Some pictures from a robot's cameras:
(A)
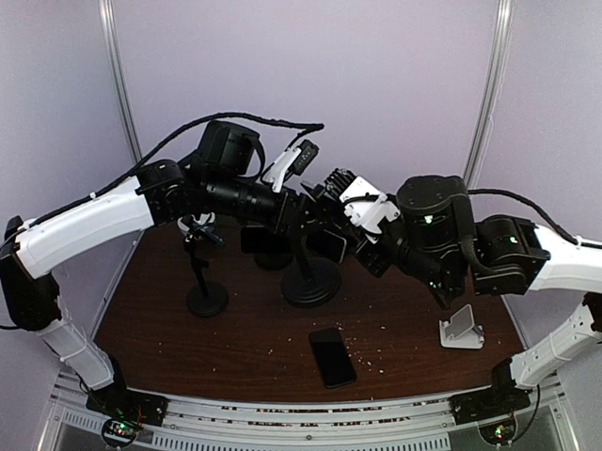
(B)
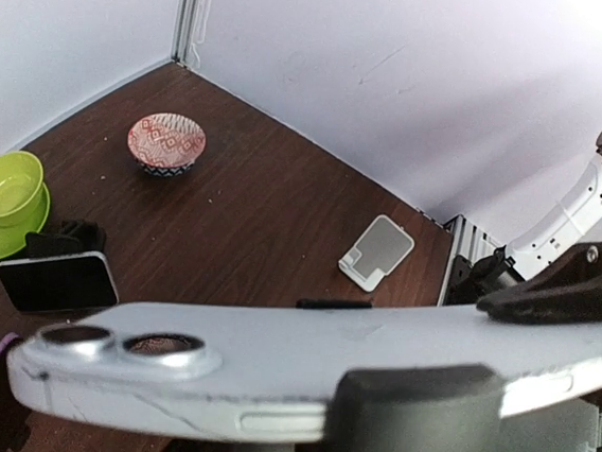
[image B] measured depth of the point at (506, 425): 445 millimetres
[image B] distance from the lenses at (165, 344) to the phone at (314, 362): 27 millimetres
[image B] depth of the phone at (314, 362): 60 millimetres
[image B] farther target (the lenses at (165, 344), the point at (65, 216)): The point at (65, 216)
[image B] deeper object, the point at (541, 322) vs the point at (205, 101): The point at (205, 101)
